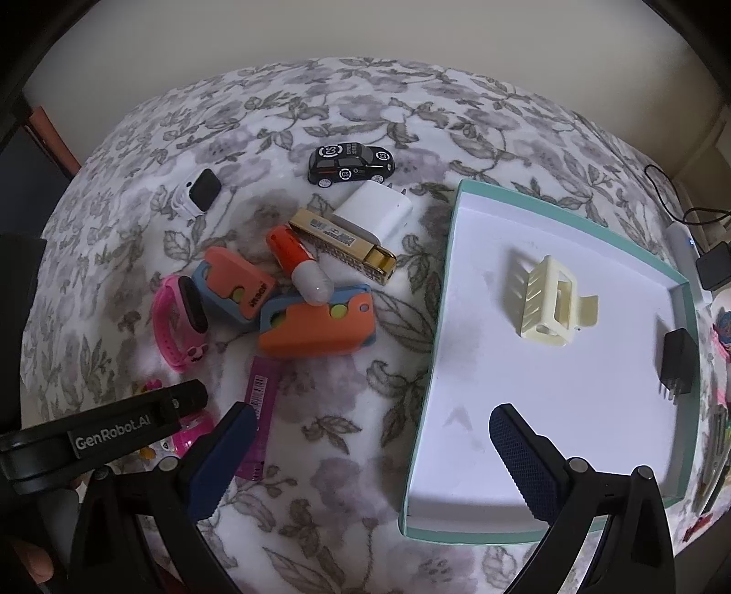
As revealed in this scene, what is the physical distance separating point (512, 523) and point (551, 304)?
0.145m

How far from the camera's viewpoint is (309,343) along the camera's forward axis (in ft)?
0.513

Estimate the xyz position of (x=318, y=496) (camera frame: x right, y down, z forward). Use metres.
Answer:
(-0.032, 0.107, 0.147)

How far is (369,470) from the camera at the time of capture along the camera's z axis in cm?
15.2

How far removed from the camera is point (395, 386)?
0.548 ft

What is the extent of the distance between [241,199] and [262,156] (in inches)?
2.37

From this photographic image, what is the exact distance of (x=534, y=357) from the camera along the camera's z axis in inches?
6.51

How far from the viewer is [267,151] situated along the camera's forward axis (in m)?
0.235

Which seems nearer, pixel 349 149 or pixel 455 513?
pixel 455 513

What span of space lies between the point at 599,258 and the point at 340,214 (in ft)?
0.740

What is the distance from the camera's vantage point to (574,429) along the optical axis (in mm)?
149

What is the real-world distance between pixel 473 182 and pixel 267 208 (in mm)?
164

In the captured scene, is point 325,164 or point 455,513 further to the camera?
point 325,164

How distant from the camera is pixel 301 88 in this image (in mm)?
279

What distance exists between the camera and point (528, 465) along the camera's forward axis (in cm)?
7.2

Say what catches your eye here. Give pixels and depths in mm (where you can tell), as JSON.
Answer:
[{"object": "teal tray", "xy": [442, 333]}, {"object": "cream hair clip", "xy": [546, 301], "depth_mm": 144}, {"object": "black plug", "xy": [676, 361]}]

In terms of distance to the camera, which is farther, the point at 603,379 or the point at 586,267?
the point at 586,267

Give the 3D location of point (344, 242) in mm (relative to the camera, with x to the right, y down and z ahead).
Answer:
(-17, -51, 175)
